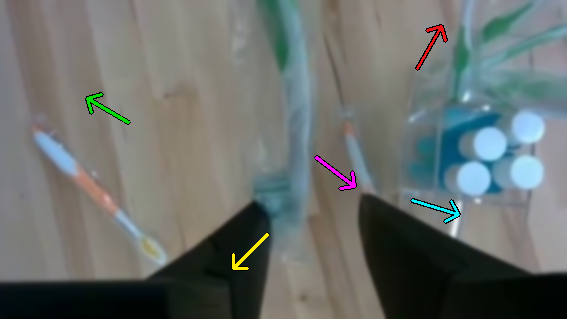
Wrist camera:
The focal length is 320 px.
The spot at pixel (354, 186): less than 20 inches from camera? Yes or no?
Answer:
Yes
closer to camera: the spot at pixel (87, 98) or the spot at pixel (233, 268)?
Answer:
The spot at pixel (233, 268)
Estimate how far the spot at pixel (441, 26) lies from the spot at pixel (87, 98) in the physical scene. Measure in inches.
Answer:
13.9 inches
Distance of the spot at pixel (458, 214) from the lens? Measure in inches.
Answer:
11.9 inches
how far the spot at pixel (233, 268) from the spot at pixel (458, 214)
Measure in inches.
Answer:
11.7 inches
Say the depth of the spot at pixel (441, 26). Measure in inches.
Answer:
12.2 inches
